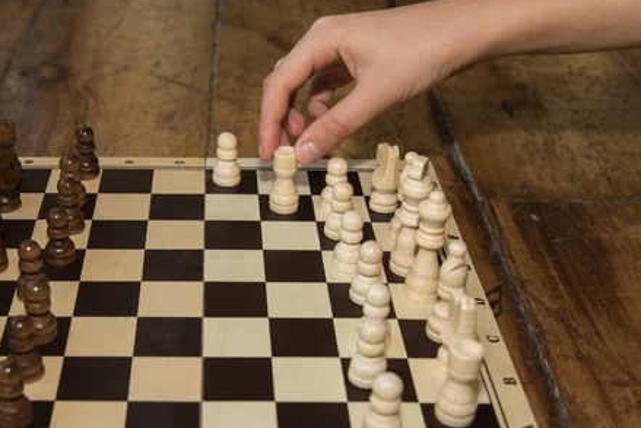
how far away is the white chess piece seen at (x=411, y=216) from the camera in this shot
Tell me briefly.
Around 742 mm.

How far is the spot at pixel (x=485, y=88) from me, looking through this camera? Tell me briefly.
Roughly 988 mm.

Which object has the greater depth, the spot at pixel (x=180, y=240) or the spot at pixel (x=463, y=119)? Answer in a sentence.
The spot at pixel (x=463, y=119) is deeper.

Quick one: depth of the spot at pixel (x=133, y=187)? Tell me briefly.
827 mm or so.

